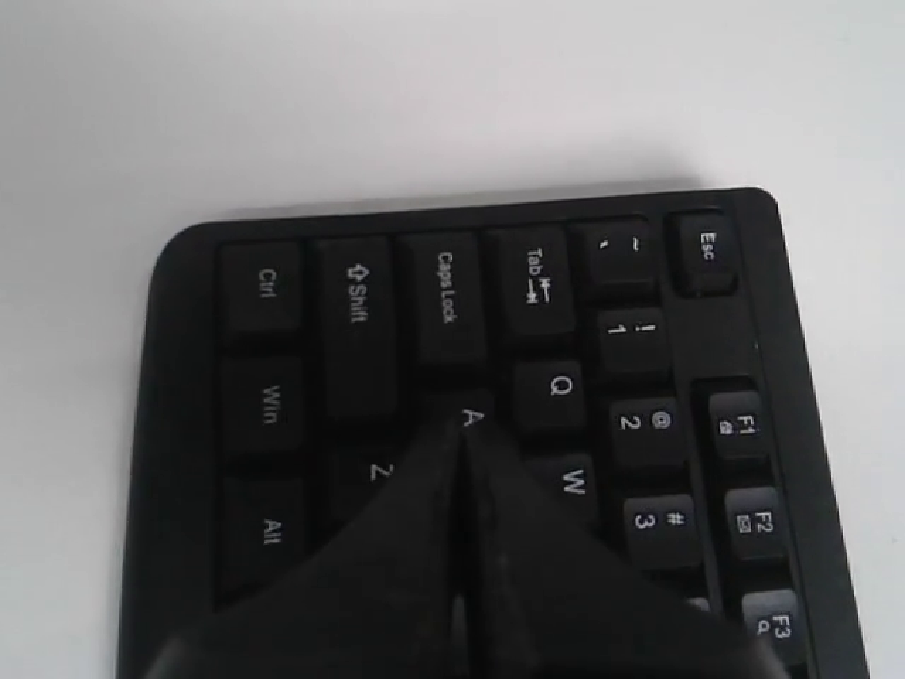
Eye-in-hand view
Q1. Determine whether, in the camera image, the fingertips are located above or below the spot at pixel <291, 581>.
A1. above

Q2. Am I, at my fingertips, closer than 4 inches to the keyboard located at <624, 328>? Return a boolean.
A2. true

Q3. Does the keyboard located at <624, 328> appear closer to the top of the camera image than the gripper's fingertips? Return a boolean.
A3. true

